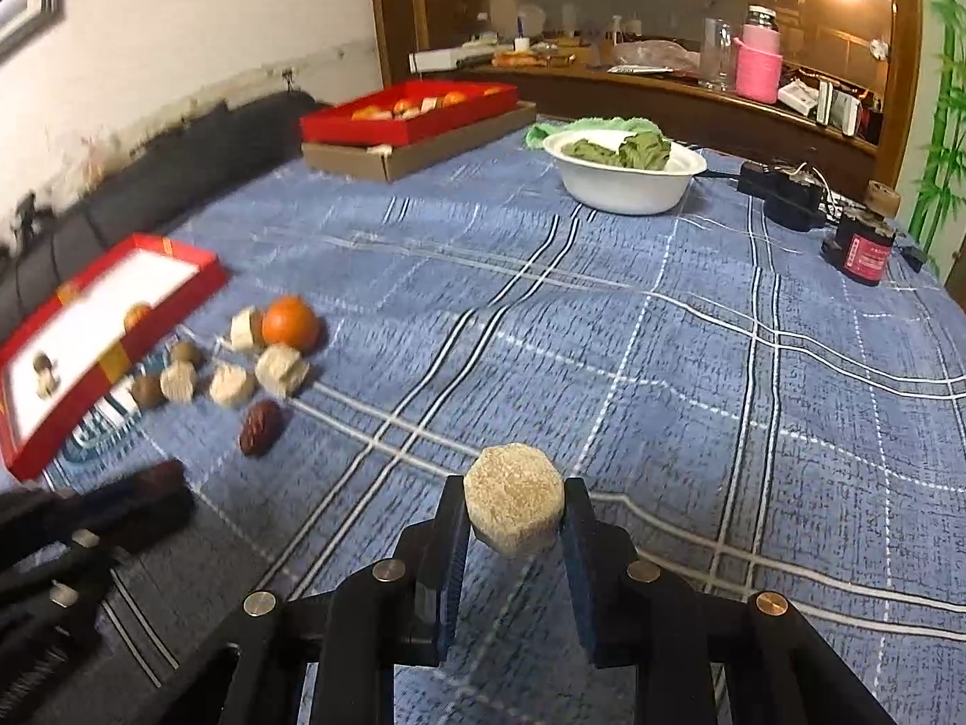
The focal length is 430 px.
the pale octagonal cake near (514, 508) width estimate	1 inch
